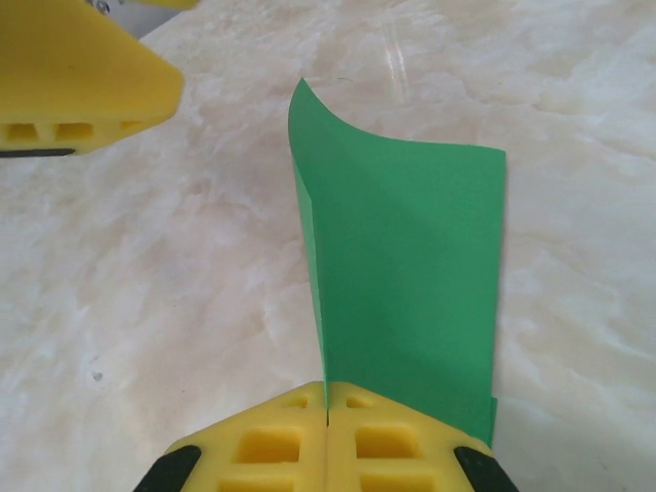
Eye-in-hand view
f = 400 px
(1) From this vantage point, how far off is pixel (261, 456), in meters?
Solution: 0.072 m.
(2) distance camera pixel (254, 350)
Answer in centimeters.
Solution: 14.9 cm.
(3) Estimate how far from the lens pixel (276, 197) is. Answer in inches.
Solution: 7.9 in.
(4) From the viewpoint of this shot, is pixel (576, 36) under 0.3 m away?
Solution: Yes.
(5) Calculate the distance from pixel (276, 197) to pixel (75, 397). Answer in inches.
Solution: 4.8 in.
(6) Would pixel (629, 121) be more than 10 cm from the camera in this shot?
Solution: Yes.
